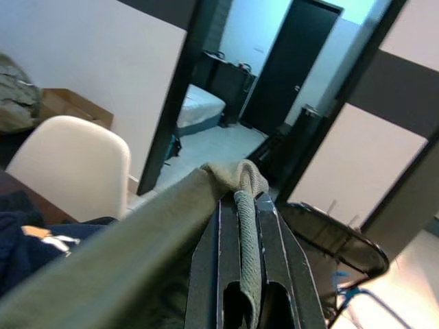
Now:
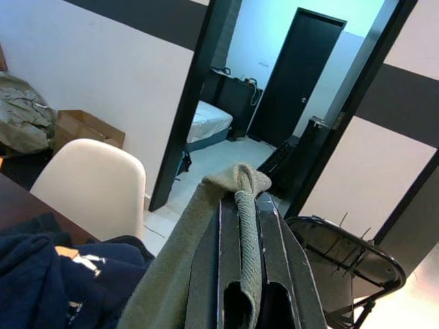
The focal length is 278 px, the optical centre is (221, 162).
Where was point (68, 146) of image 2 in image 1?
[47, 123]
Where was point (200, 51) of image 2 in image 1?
[193, 31]
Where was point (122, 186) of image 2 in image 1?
[105, 167]
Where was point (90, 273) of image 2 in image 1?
[60, 254]
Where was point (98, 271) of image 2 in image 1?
[69, 252]
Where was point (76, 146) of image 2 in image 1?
[56, 123]
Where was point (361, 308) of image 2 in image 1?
[345, 294]
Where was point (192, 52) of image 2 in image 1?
[184, 31]
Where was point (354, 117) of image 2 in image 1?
[346, 105]
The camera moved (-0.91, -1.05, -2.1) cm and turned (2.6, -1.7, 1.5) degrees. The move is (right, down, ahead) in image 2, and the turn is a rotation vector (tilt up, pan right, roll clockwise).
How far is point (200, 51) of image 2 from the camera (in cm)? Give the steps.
Match in image 1: (193, 31)
Lens distortion: small
Without the rotation = (193, 31) rotated by (-2.6, 1.7, -1.5) degrees = (199, 47)
Shift in y = 47 - 51 = -4 px, too small to triangulate
Depth by eye ≈ 133.6 cm
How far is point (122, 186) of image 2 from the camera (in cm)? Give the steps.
Match in image 1: (105, 167)
Lens distortion: small
Without the rotation = (105, 167) rotated by (-2.6, 1.7, -1.5) degrees = (115, 182)
Shift in x = 115 - 122 = -7 px, too small to triangulate
Depth by eye ≈ 66.1 cm
